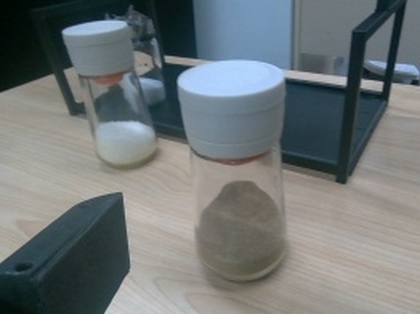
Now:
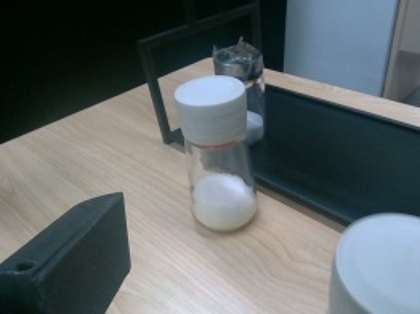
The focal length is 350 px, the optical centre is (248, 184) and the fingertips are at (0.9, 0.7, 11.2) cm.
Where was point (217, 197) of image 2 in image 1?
[119, 132]
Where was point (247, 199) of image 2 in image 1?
[148, 134]
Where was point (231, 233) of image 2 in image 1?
[135, 167]
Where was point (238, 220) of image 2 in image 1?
[139, 153]
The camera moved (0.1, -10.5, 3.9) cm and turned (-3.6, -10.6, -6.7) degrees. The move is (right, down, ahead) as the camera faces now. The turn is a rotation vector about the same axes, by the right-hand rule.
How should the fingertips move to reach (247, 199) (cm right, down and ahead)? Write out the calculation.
In image 1: (148, 134)
Lens distortion: small
With the camera's turn undone = (148, 134) rotated by (3.6, 10.6, 6.7) degrees = (222, 106)
Parallax in y = 106 - 199 = -93 px
Pixels from centre = 106 - 184 = -78 px
Depth = (focal length · move down - pixels from centre · move ahead) / parallax = (350 · (-10.5) - (-78) · 3.9) / (-93) = (-3675 - (-304.2)) / (-93) = -3370.8 / (-93) = 36.2 cm
Right of the camera = (x - centre x) · depth / focal length = (247 - 248) · 36.2 / 350 = -0.1 cm
Down from the camera = (y - centre y) · depth / focal length = (199 - 184) · 36.2 / 350 = 1.6 cm
From the fingertips = (right, down, depth) - fingertips = (-0.1, 1.6, 36.2) - (0.9, 0.7, 11.2) = (-1.0, 0.9, 25.0) cm
Between the fingers? no
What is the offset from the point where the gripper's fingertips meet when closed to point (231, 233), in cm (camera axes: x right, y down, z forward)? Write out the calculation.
In image 1: (135, 167)
Lens distortion: small
With the camera's turn undone = (135, 167) rotated by (3.6, 10.6, 6.7) degrees = (207, 137)
Parallax in y = 137 - 233 = -96 px
Pixels from centre = 137 - 184 = -47 px
Depth = (focal length · move down - pixels from centre · move ahead) / parallax = (350 · (-10.5) - (-47) · 3.9) / (-96) = (-3675 - (-183.3)) / (-96) = -3491.7 / (-96) = 36.4 cm
Right of the camera = (x - centre x) · depth / focal length = (231 - 248) · 36.4 / 350 = -1.8 cm
Down from the camera = (y - centre y) · depth / focal length = (233 - 184) · 36.4 / 350 = 5.1 cm
From the fingertips = (right, down, depth) - fingertips = (-1.8, 5.1, 36.4) - (0.9, 0.7, 11.2) = (-2.7, 4.4, 25.2) cm
Between the fingers? no
